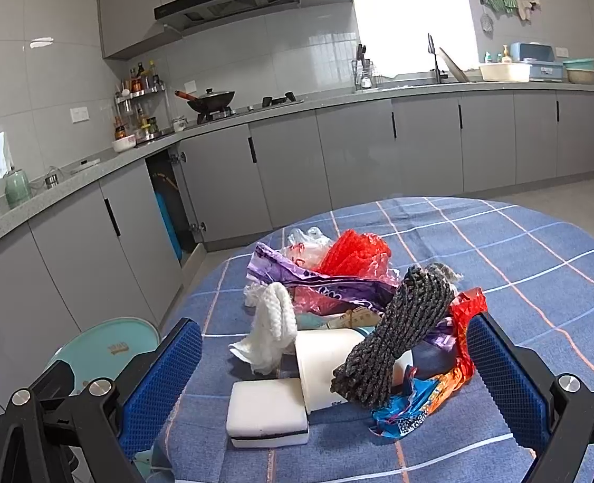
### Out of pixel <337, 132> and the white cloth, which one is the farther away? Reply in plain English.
Looks like pixel <337, 132>.

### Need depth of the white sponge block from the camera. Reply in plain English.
The white sponge block sits about 21.4 cm away.

